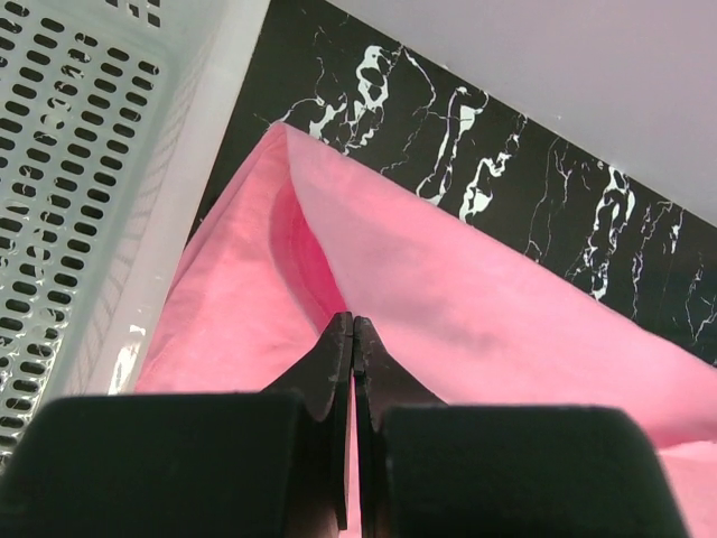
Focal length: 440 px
Tell me which of point [676, 179] and point [239, 50] sits nearer to the lens. -> point [239, 50]
Is it the case that point [558, 356] lies farther from the camera than point [652, 87]? Yes or no? -> yes
Who is nearer to the camera, point [540, 18] or point [473, 288]? -> point [540, 18]
Compute the depth of point [666, 359] in camera coordinates. -> approx. 38.1 cm
